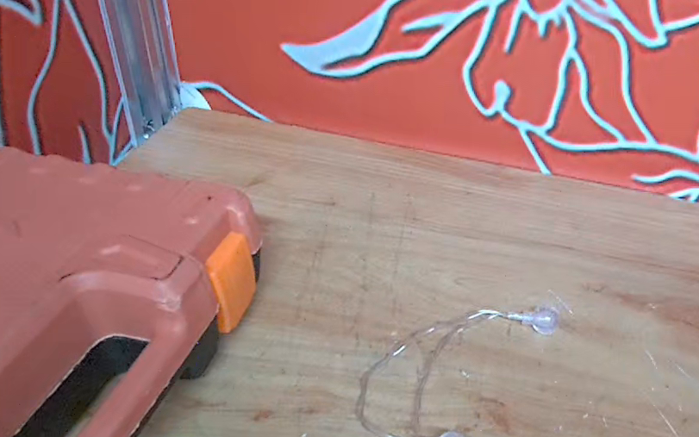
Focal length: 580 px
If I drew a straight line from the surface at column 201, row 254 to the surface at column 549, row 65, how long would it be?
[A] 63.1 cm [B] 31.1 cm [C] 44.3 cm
[B]
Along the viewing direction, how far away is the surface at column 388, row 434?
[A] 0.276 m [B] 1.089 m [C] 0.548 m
[A]
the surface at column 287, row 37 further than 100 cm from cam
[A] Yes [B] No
[B]
